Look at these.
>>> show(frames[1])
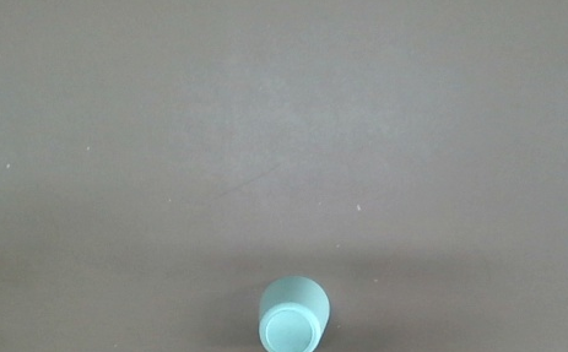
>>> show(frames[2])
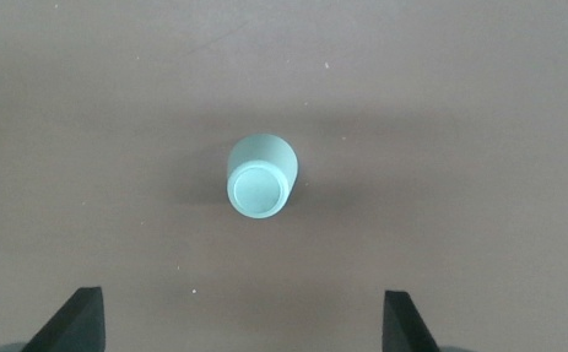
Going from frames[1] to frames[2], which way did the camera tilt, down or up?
Down
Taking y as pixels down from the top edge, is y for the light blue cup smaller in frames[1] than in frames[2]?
No
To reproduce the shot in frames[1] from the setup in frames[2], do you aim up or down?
Up
